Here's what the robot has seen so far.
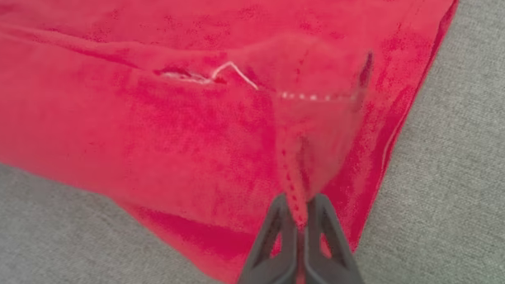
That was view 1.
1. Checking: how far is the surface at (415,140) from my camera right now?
It's about 16.2cm away.
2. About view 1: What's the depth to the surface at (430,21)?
It's roughly 17.9cm from the lens.
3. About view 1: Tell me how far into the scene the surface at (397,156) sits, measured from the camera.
16.1cm or so.
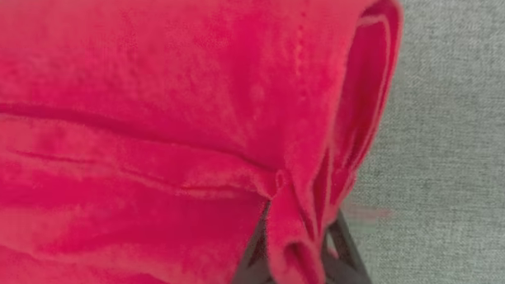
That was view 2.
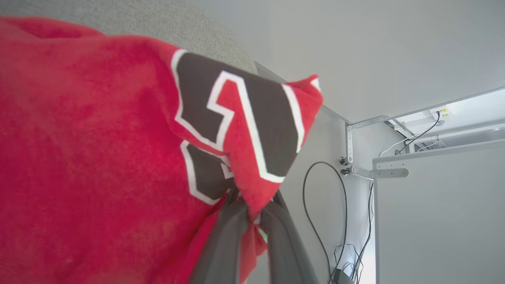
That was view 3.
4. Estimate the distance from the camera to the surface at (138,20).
Approximately 19.3cm.
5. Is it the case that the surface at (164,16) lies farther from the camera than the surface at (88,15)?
yes
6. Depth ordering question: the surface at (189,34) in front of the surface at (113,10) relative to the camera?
no
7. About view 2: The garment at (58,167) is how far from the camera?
I'd say 13.6cm.
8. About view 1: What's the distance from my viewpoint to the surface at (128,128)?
Roughly 15.6cm.
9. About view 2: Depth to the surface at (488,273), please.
It's about 14.1cm away.
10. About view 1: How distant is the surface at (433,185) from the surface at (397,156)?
About 1.8cm apart.
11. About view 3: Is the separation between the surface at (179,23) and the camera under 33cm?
yes
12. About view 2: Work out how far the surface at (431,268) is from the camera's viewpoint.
14.3cm.
